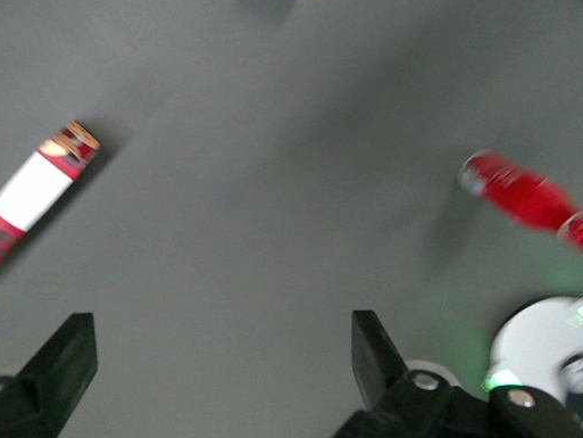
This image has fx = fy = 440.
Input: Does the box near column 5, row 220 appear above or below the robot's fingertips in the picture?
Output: above
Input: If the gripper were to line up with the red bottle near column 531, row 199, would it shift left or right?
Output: right
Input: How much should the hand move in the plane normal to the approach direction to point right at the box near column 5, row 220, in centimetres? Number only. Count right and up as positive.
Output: -23.2, -4.2
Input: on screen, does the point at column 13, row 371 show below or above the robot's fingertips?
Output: below
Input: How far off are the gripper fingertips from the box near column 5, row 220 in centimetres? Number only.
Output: 35.9
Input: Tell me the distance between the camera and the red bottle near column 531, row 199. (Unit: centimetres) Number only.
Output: 43.7
